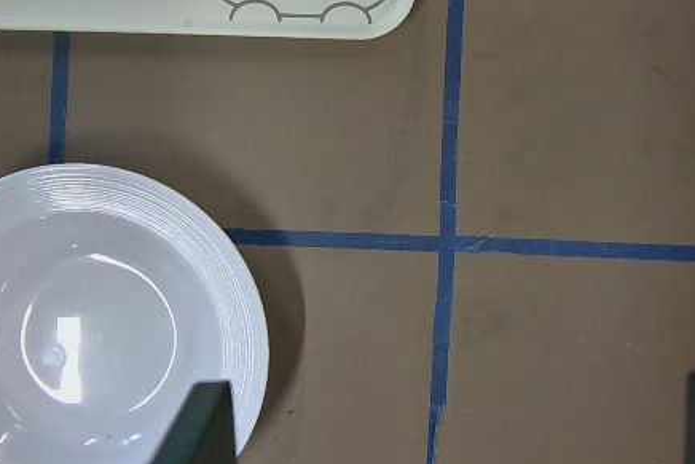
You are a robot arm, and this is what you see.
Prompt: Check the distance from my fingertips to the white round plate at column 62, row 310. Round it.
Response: 0.38 m away.

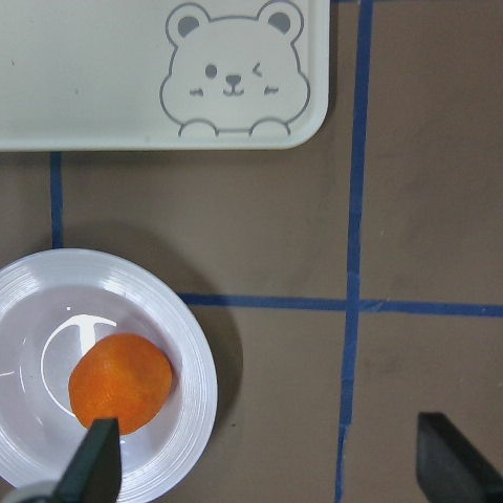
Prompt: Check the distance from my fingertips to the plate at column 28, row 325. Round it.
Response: 0.31 m away.

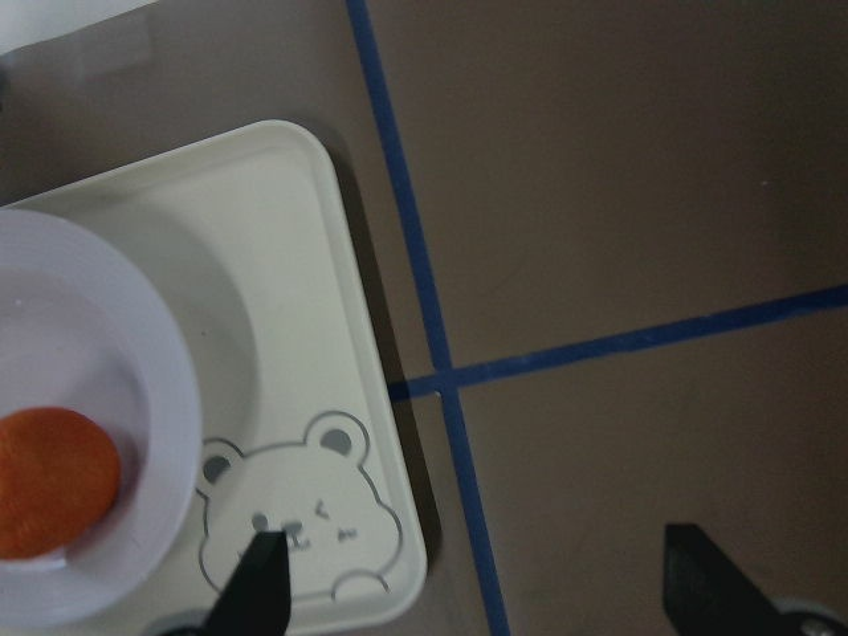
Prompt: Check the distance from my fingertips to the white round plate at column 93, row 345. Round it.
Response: 0.28 m away.

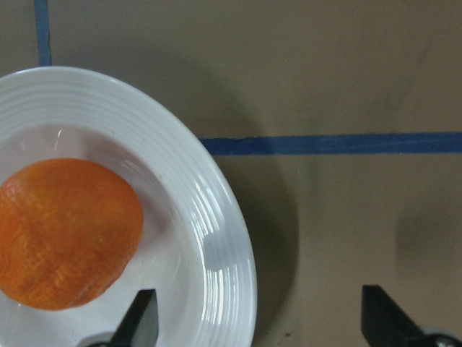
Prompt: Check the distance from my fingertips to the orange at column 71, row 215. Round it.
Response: 0.09 m away.

